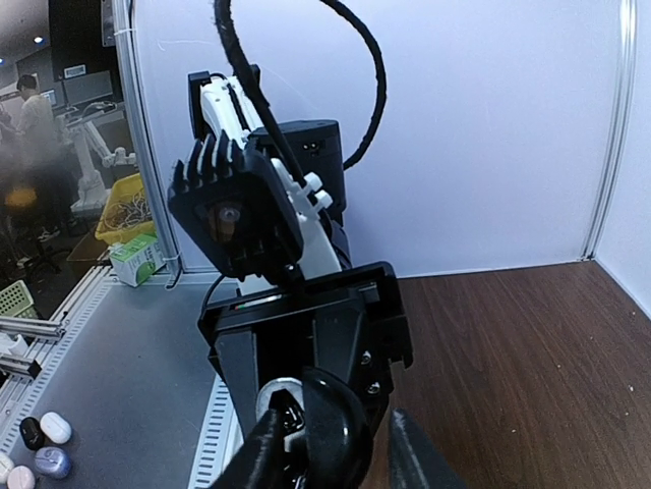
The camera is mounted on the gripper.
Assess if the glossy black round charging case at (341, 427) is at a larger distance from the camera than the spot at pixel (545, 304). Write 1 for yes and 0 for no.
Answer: 0
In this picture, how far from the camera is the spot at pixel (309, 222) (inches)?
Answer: roughly 5.9 in
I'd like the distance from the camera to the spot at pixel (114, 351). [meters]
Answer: roughly 0.520 m
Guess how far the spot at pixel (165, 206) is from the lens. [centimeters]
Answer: roughly 65.9 cm
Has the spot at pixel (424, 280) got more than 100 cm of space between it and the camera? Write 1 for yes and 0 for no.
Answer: 0
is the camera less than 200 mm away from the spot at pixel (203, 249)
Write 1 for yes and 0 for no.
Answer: 1
